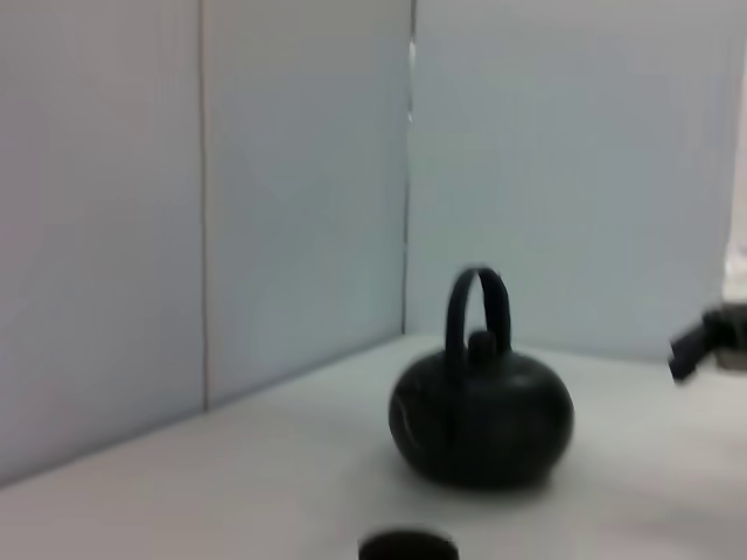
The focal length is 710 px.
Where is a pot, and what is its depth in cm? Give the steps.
Pixel: (482, 418)
Edges: (427, 354), (570, 438)
Size in pixels = √((570 - 427)² + (438 - 354)²) = 166 px
Real size ≈ 11.4 cm
Depth = focal length · real size / size in pixels = 710 · 11.4 / 166 = 48.8 cm
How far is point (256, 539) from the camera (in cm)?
43.3
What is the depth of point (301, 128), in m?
0.757
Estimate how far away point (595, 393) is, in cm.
72.9
